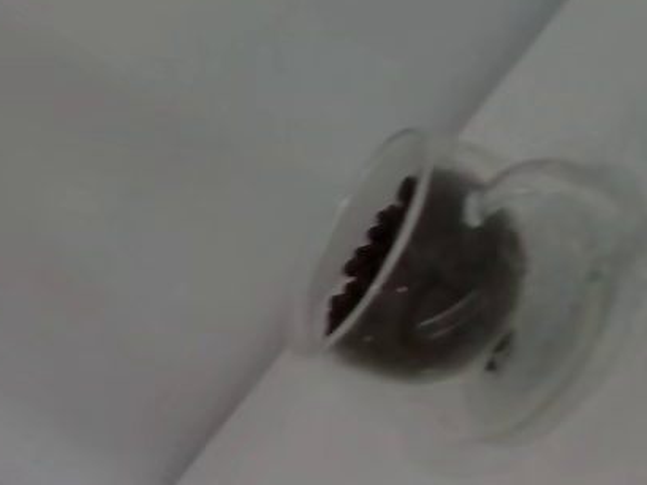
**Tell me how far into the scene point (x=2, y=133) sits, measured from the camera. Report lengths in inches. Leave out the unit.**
21.3

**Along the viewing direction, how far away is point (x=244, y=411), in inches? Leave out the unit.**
25.2

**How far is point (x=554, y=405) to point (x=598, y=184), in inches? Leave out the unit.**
3.6

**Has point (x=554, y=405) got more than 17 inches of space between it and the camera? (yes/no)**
No.

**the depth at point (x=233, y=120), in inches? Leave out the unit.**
21.2

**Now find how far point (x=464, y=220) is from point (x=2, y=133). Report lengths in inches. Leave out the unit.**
12.8

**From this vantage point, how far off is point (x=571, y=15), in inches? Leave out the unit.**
18.5

